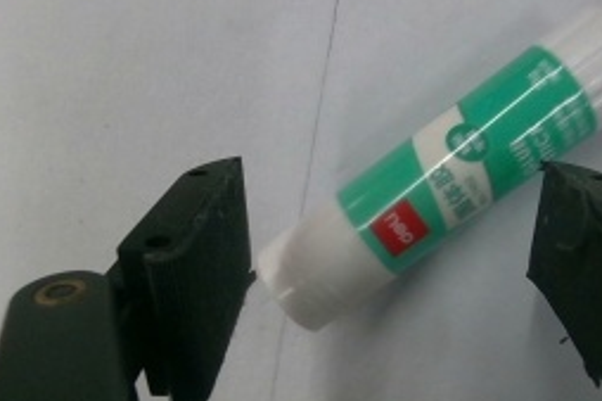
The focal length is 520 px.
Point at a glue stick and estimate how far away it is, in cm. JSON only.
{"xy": [572, 84], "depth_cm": 10.7}
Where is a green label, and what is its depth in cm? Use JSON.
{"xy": [520, 122], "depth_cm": 11.0}
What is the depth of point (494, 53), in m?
0.132
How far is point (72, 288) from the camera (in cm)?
7.7
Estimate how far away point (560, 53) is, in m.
0.108
